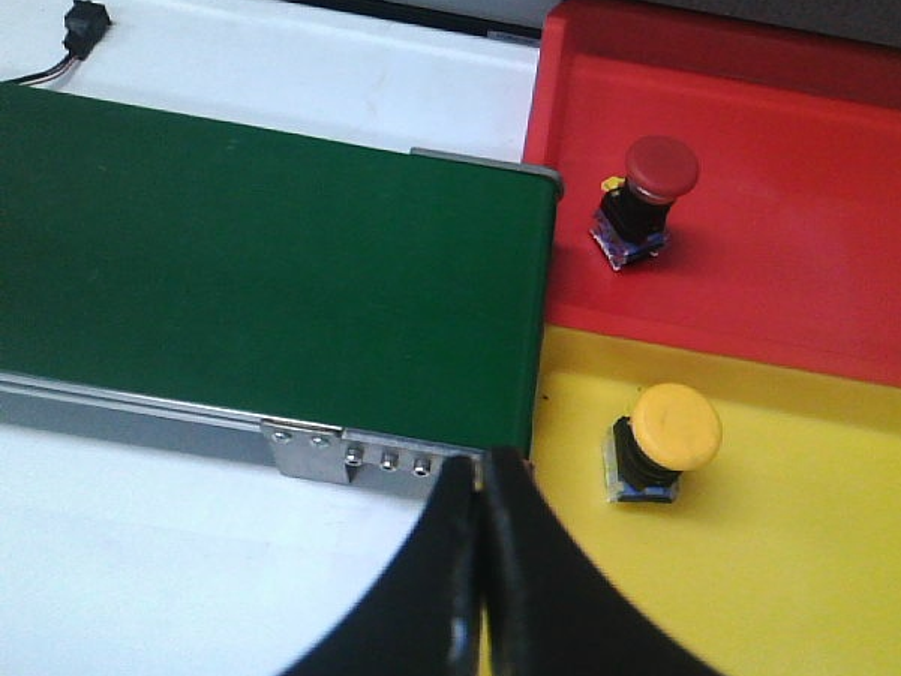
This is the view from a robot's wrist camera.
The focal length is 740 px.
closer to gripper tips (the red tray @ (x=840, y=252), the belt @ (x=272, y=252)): The belt.
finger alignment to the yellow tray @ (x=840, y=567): Right 17 cm, down 17 cm.
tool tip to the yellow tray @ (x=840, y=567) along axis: 19 cm.
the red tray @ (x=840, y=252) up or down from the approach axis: Down.
